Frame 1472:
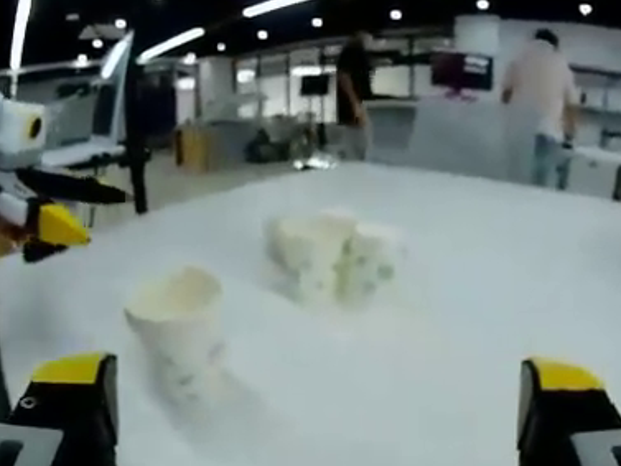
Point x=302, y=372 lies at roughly 276 millimetres from the camera.
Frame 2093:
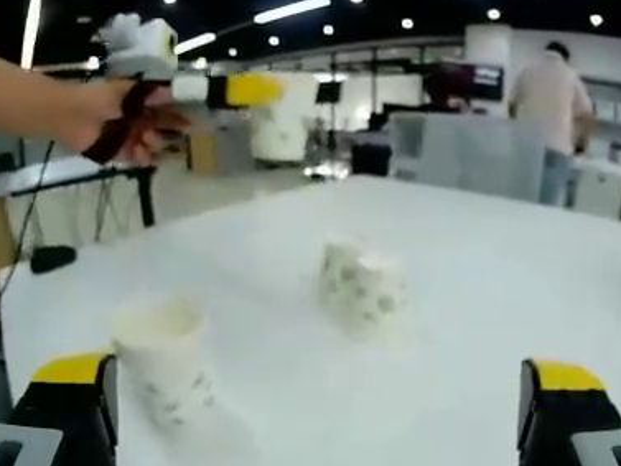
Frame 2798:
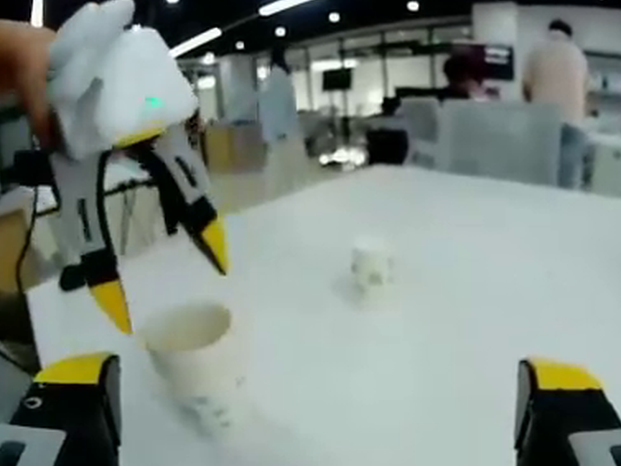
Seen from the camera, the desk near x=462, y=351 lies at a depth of 339 millimetres.
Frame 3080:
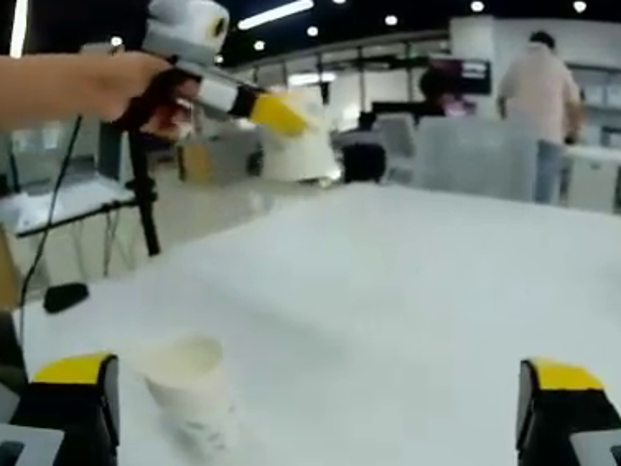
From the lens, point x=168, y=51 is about 269 millimetres away.
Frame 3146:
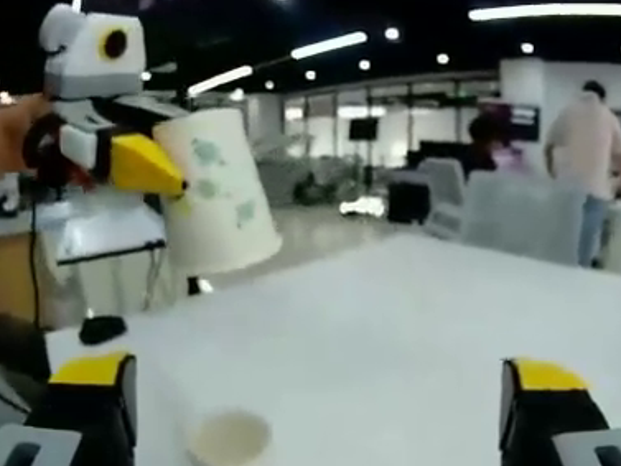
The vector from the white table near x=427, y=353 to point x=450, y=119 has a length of 5554 millimetres.
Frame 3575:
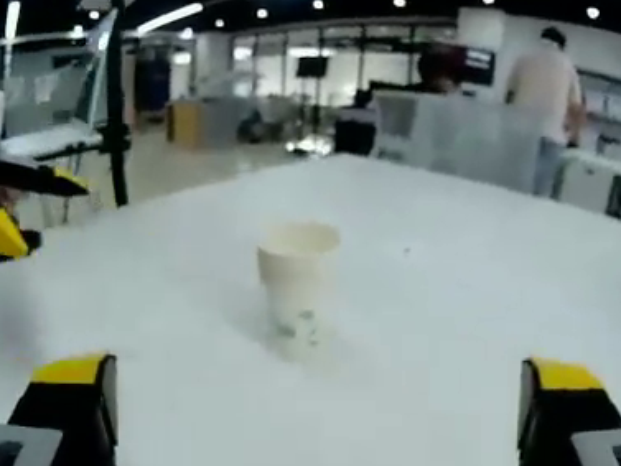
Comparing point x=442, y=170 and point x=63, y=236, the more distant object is point x=442, y=170.
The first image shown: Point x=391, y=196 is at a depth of 812 millimetres.
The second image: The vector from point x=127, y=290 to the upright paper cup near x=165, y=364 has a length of 303 millimetres.
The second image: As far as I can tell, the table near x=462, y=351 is 332 millimetres from the camera.
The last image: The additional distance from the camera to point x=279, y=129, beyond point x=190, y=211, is 4872 millimetres.
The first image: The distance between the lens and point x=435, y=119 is 1096 millimetres.
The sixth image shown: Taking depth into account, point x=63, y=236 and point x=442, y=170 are 1048 millimetres apart.
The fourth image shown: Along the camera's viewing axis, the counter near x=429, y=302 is 496 millimetres out.
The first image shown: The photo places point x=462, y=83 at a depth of 2641 millimetres.
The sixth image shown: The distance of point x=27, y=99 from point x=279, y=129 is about 4596 millimetres.
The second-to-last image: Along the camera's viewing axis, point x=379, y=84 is 5447 millimetres out.
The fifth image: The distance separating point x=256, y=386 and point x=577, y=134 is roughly 2333 millimetres.
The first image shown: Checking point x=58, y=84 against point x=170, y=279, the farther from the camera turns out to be point x=58, y=84.
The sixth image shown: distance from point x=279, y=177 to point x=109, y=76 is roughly 505 millimetres
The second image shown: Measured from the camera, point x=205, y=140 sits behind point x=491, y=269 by 4747 millimetres.
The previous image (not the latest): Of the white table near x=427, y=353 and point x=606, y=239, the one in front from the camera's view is the white table near x=427, y=353.
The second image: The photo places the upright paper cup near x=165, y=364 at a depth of 199 millimetres.
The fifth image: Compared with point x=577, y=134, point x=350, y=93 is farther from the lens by 3834 millimetres.
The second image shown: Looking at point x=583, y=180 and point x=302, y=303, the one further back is point x=583, y=180.
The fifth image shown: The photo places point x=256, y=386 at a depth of 460 millimetres.
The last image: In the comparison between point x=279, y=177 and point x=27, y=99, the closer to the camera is point x=279, y=177.
